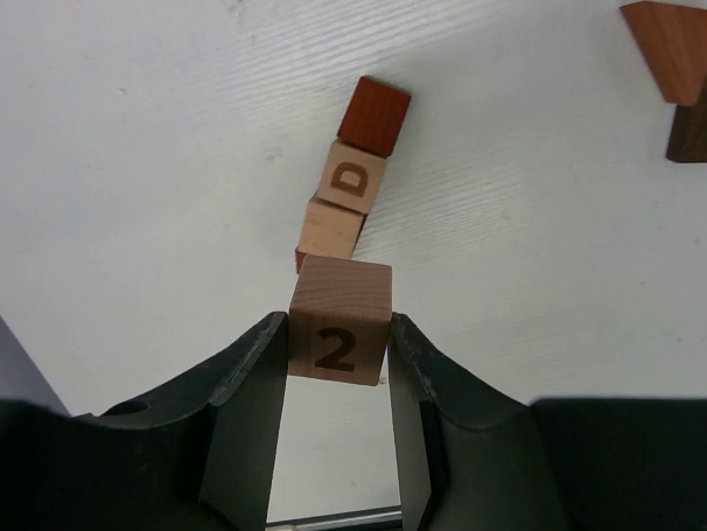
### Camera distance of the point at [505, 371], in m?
0.338 m

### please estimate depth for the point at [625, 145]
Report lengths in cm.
26.5 cm

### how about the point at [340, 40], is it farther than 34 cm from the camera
no

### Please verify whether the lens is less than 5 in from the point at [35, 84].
no

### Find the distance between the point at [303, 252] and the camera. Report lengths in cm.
25.6 cm

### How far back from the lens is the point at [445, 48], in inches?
10.1 in

